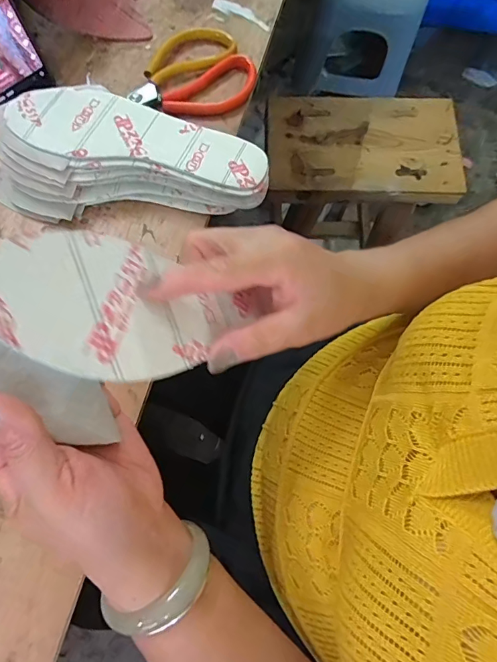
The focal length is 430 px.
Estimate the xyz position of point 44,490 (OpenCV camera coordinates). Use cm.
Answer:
(-9.0, 7.0, 17.7)

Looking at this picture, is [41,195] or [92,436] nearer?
[92,436]

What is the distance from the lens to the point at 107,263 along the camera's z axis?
208mm

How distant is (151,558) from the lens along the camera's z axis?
221 mm

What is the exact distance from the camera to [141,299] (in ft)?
0.715

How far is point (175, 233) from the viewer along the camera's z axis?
1.268 ft

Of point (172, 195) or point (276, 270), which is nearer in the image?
point (276, 270)

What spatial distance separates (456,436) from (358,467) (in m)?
0.075

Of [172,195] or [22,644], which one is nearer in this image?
[22,644]

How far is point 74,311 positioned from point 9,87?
34.1 centimetres

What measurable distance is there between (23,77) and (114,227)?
18.2 centimetres

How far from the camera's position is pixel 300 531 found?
309 millimetres

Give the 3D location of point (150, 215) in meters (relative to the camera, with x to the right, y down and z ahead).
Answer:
(-0.094, -0.108, 0.392)

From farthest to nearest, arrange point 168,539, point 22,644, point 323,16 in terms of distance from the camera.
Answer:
point 323,16, point 22,644, point 168,539

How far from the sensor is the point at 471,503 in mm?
216

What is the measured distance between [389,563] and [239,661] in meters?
0.125

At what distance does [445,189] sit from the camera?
74.9cm

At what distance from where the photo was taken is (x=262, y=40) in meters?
0.460

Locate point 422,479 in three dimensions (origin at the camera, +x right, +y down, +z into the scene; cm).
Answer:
(8.7, 7.6, 23.0)

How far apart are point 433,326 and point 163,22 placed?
0.439 m

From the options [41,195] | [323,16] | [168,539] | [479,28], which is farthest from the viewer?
[479,28]

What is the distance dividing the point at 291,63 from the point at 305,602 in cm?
141.6

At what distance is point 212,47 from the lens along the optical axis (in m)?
0.452
